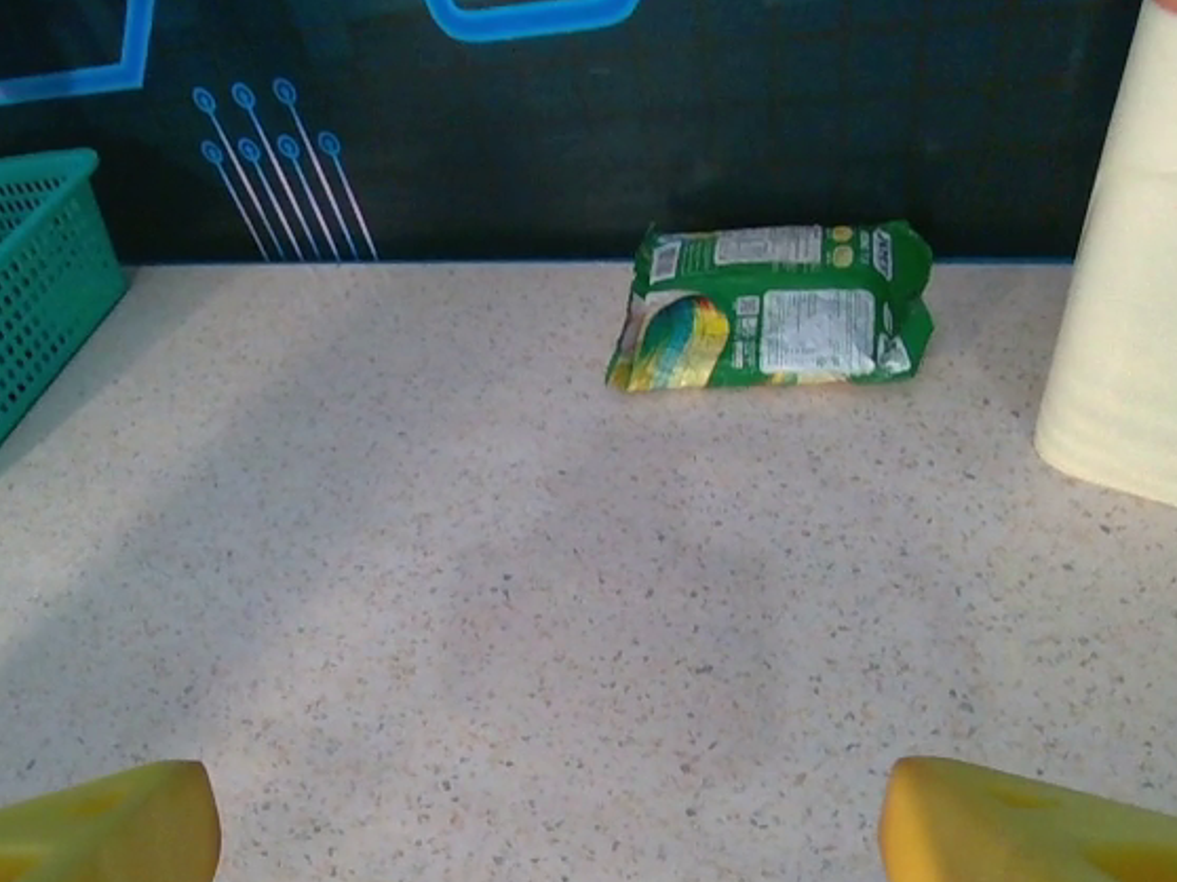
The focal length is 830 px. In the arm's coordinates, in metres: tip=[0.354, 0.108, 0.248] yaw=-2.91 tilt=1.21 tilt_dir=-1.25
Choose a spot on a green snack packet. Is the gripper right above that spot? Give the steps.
Green snack packet: pixel (768, 302)
Spot straight below the gripper: below the image
Error right in the image ≈ 0.084 m
Error up in the image ≈ 0.350 m
Image right, in the arm's axes = (cos(yaw), sin(yaw)) = (cos(-2.91), sin(-2.91)) = (-0.973, -0.230)
Image up, in the arm's axes = (-sin(yaw), cos(yaw)) = (0.230, -0.973)
Move = error right × image right + error up × image up = 0.084 × (-0.973, -0.230) + 0.350 × (0.230, -0.973) = (-0.001, -0.360) m
Target = tip + move = (0.354, 0.108) + (-0.001, -0.360) = (0.353, -0.252) m
Length of the move = √((-0.001)² + (-0.360)²) = 0.360 m
Lined up (within 0.02 m)? 0.360 ≥ 0.02, so no
